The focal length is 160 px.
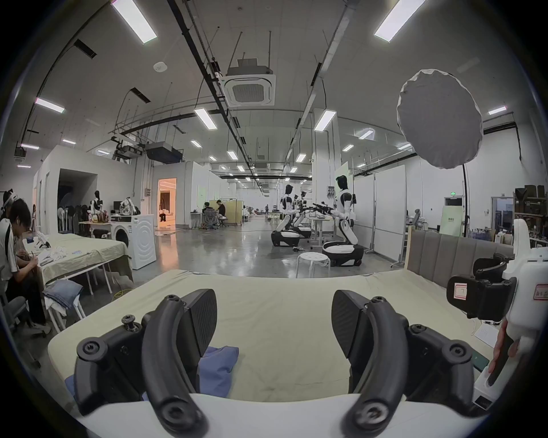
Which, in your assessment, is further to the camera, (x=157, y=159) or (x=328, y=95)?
(x=157, y=159)

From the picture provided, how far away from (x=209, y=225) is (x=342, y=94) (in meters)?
7.612

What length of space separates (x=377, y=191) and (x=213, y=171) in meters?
7.791

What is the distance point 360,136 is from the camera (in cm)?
671.9

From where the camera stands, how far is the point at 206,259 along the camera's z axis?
289.9 cm

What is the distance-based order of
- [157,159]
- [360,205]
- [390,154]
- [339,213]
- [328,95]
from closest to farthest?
[339,213], [360,205], [328,95], [157,159], [390,154]

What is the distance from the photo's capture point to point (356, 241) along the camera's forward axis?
2.617 metres

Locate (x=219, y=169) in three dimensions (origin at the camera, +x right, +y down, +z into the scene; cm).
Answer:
(-293.8, -271.8, 821.5)

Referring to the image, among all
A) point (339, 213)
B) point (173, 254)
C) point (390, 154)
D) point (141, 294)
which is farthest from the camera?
point (390, 154)

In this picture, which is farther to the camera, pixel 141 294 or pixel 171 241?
pixel 171 241

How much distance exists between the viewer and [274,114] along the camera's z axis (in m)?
6.208

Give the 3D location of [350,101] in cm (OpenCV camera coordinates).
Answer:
(292.9, -454.3, 464.6)

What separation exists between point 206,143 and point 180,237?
5751 mm

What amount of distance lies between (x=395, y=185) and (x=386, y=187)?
30.9cm

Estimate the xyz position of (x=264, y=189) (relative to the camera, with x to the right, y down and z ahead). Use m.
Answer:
(-0.524, -1.595, 8.381)

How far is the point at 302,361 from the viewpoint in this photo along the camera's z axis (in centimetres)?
38.3

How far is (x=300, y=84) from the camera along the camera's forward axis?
4.157 m

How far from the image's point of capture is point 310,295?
2.770ft

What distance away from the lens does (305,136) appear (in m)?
6.906

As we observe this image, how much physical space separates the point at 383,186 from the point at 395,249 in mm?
1307

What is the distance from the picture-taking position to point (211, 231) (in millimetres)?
6350

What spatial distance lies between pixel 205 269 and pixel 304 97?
635.4 centimetres
